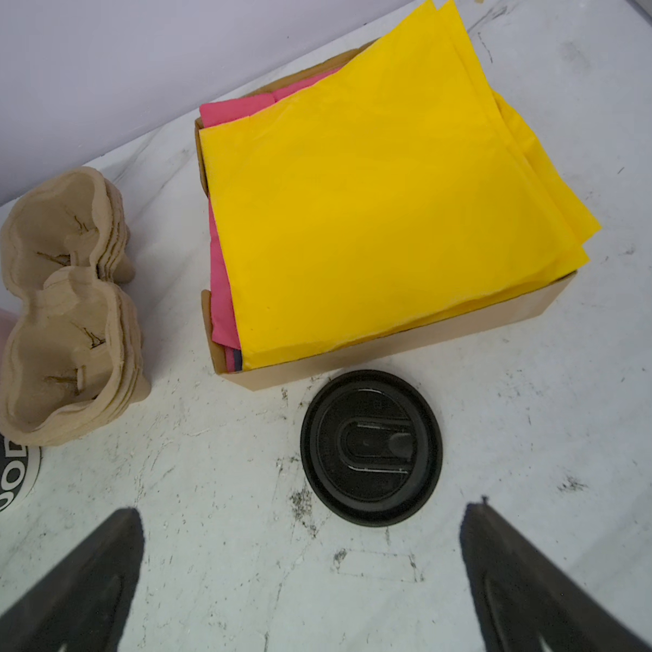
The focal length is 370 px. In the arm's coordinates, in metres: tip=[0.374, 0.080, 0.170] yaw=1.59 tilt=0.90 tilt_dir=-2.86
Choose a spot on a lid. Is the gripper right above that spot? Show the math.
Lid: pixel (370, 446)
Going straight down, the gripper lands at: (366, 498)
Offset right in the picture ≈ 0.005 m
Offset up in the picture ≈ 0.027 m
Picture right, in the arm's axes = (cos(yaw), sin(yaw)) = (cos(1.59), sin(1.59)) = (-0.019, 1.000)
Picture up, in the arm's axes = (-sin(yaw), cos(yaw)) = (-1.000, -0.019)
Move = offset right * picture right + offset up * picture up = 0.005 * (-0.019, 1.000) + 0.027 * (-1.000, -0.019) = (-0.027, 0.004) m
New position = tip + move = (0.374, 0.080) + (-0.027, 0.004) = (0.347, 0.084) m
Length of the move = sqrt((-0.027)^2 + 0.004^2) = 0.027 m
Lined up (within 0.02 m)? 0.027 >= 0.02, so no
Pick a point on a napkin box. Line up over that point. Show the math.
Napkin box: pixel (516, 308)
Going straight down, the gripper lands at: (366, 498)
Offset right in the picture ≈ 0.096 m
Offset up in the picture ≈ 0.094 m
Picture right, in the arm's axes = (cos(yaw), sin(yaw)) = (cos(1.59), sin(1.59)) = (-0.019, 1.000)
Picture up, in the arm's axes = (-sin(yaw), cos(yaw)) = (-1.000, -0.019)
Move = offset right * picture right + offset up * picture up = 0.096 * (-0.019, 1.000) + 0.094 * (-1.000, -0.019) = (-0.096, 0.094) m
New position = tip + move = (0.374, 0.080) + (-0.096, 0.094) = (0.278, 0.174) m
Length of the move = sqrt((-0.096)^2 + 0.094^2) = 0.134 m
Lined up to begin with (within 0.02 m)? 0.134 >= 0.02, so no
